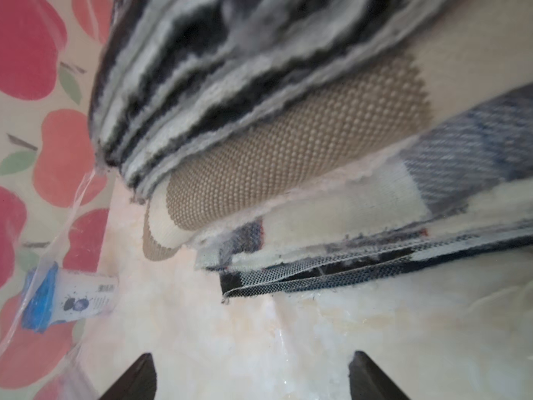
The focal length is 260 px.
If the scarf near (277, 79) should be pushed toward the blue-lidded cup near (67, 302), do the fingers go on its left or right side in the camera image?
right
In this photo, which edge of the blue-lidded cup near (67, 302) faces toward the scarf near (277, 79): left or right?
right
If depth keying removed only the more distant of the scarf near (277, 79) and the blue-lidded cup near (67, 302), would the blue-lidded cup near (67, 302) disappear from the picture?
yes
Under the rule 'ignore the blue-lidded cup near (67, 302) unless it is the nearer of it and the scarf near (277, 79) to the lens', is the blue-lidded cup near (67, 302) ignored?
yes
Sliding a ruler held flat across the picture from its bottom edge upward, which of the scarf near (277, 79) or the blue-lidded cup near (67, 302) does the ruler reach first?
the blue-lidded cup
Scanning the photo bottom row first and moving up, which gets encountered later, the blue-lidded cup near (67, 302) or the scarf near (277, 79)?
the scarf
